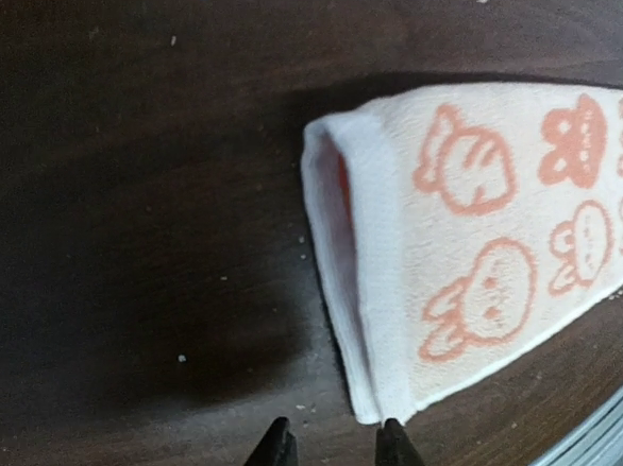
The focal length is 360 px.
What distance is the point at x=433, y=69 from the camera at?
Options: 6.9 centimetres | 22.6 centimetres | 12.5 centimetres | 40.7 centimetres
12.5 centimetres
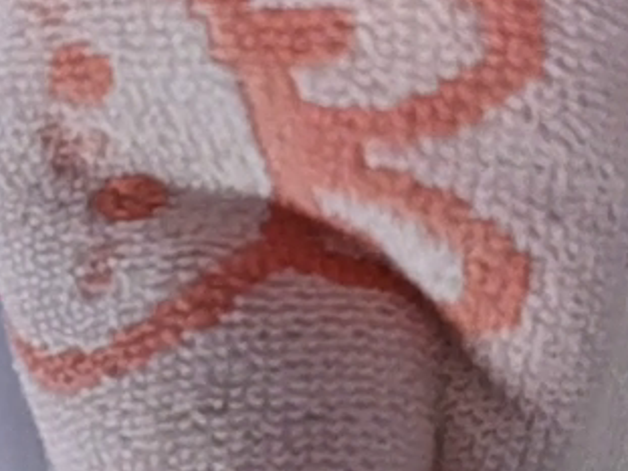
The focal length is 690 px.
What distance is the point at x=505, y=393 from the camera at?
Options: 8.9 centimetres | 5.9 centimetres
5.9 centimetres
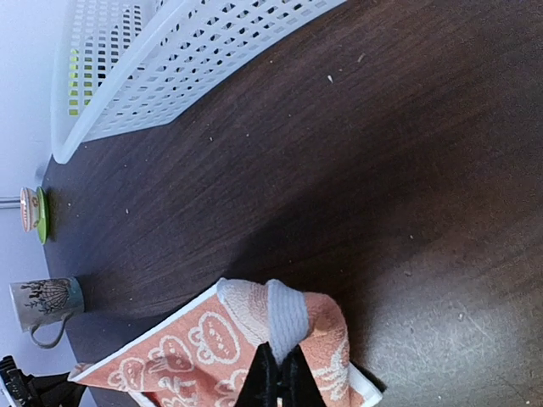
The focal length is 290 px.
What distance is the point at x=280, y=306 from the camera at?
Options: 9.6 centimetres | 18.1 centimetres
9.6 centimetres
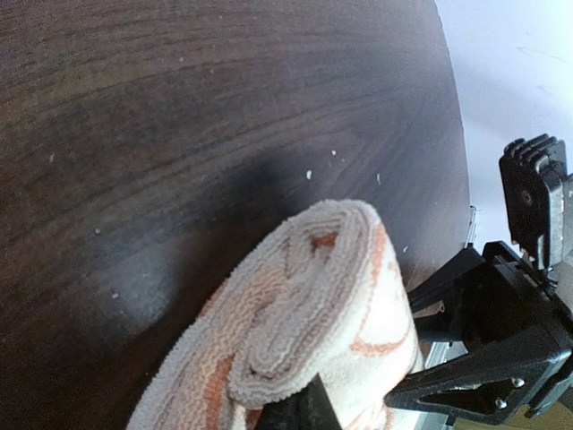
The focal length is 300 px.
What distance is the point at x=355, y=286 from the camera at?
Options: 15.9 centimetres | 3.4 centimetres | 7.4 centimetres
7.4 centimetres
